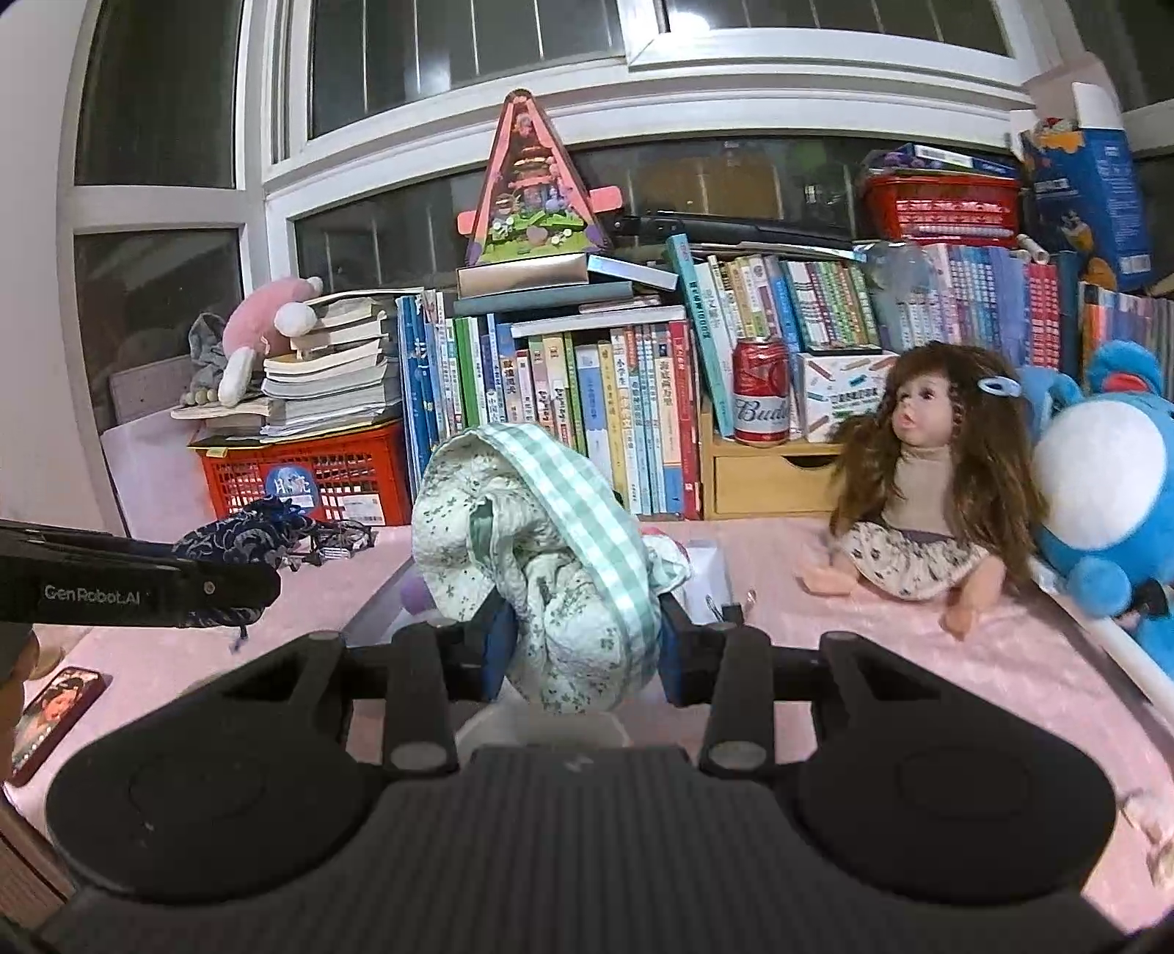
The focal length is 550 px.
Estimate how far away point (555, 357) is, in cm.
64.5
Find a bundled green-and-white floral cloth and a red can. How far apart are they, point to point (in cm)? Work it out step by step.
Bundled green-and-white floral cloth: pixel (511, 511), depth ≈ 12.9 cm
Red can: pixel (760, 359), depth ≈ 55.6 cm
Offset in the image plane ≈ 24.4 cm
Depth offset = 55.6 - 12.9 = 42.7 cm
Total distance = sqrt(offset in the image plane^2 + depth offset^2) = sqrt(24.4^2 + 42.7^2) = 49.2 cm
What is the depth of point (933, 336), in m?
0.523
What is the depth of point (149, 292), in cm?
63.2
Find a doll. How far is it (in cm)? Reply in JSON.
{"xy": [939, 505], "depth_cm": 40.2}
